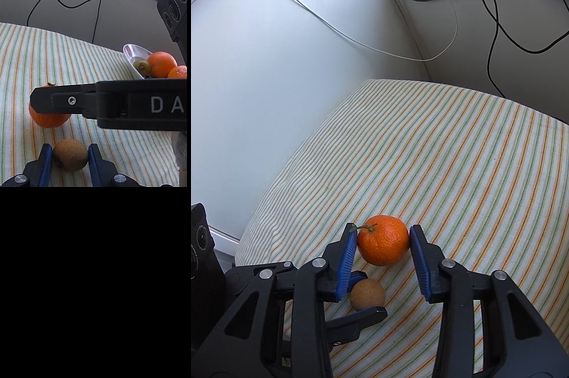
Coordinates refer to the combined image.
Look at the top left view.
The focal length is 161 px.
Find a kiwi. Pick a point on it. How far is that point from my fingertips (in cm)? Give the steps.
Where the fingertips would meet: pixel (70, 149), depth: about 13.1 cm
Kiwi: pixel (70, 157), depth: about 11.4 cm
Forward = object depth - fingertip depth = 11.4 - 13.1 = -1.7 cm
Right of the fingertips: about 0.0 cm
Down from the fingertips: about 0.2 cm
Straight-line distance = sqrt(forward^2 + right^2 + down^2) = sqrt((-1.7)^2 + 0.0^2 + 0.2^2) = 1.7 cm
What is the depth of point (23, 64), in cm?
19.2
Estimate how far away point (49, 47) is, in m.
0.231
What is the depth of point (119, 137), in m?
0.170
